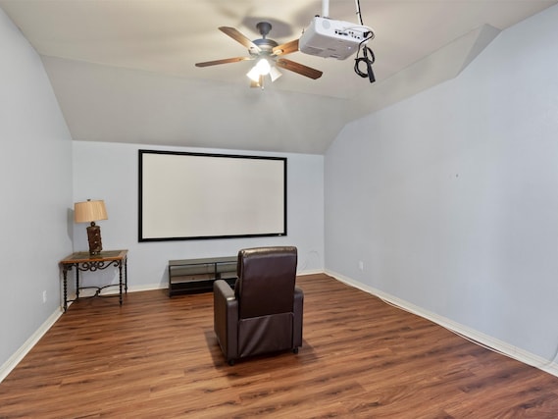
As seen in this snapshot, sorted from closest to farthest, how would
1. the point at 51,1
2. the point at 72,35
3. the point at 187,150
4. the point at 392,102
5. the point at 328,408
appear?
the point at 328,408 → the point at 51,1 → the point at 72,35 → the point at 392,102 → the point at 187,150

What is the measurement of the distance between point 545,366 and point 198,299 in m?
3.85

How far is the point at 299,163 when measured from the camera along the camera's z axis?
601 cm

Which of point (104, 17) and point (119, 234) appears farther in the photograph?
point (119, 234)

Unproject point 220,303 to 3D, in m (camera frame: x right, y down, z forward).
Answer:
(-0.52, 0.84, 2.91)

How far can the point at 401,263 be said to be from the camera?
421 centimetres

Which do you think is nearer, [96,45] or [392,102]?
[96,45]

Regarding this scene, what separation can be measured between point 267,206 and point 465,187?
3266mm

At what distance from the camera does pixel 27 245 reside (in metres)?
3.08

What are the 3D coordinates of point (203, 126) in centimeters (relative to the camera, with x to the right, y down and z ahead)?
(-113, -125, 493)

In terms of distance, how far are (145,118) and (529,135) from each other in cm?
445

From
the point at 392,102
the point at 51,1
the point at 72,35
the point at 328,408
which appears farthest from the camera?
the point at 392,102

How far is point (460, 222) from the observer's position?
11.1ft

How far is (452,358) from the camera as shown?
9.18ft

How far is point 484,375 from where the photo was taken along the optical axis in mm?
2535

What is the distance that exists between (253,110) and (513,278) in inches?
150

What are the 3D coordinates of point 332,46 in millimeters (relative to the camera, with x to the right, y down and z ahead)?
(345, -1037, 2063)

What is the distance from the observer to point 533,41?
2.68 m

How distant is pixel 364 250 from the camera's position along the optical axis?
4.98m

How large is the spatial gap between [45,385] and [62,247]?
2083 mm

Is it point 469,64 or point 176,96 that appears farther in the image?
point 176,96

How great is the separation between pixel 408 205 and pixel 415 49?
1.80 meters

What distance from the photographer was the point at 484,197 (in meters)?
3.10
